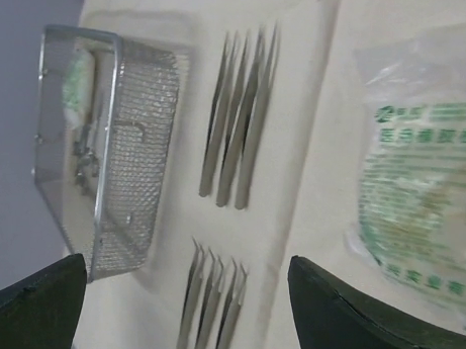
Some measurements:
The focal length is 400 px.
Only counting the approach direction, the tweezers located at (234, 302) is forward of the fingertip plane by 6 centimeters.
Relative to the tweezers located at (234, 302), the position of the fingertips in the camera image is higher.
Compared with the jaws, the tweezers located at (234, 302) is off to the right.
